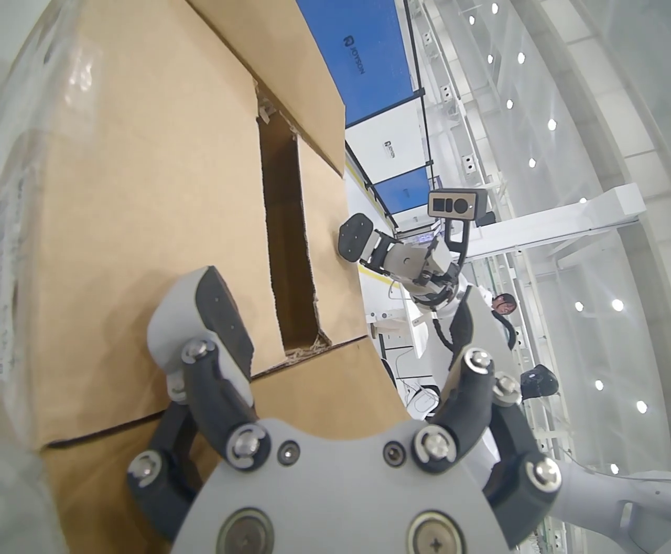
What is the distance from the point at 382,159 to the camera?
3638 mm

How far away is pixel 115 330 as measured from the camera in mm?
93

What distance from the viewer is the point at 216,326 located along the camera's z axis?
9.1 centimetres

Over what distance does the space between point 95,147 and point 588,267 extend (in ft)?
29.316

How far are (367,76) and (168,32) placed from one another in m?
2.928

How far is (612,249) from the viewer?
5707mm

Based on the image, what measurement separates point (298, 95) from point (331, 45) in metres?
2.544

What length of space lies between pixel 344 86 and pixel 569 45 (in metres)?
7.407

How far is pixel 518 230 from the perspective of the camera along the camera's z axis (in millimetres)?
5831

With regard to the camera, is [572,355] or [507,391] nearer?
[507,391]

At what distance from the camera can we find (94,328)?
0.087m

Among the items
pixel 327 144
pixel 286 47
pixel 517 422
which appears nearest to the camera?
pixel 517 422

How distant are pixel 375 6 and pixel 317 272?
260.4 cm

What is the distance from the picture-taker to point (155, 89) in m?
0.119

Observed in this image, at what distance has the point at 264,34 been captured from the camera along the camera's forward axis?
206mm

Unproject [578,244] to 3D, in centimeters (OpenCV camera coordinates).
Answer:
(626.0, -84.8, 635.4)

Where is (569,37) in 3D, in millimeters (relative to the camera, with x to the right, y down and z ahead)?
(5610, -5958, 5322)

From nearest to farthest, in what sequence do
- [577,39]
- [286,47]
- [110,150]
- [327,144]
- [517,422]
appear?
[517,422] < [110,150] < [286,47] < [327,144] < [577,39]

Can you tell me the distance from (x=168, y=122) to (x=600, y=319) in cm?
861.5

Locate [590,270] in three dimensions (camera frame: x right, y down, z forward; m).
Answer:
(6.424, -0.157, 6.152)

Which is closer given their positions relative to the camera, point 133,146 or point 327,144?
point 133,146

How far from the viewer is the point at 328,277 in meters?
0.278

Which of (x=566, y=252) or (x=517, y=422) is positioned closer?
(x=517, y=422)
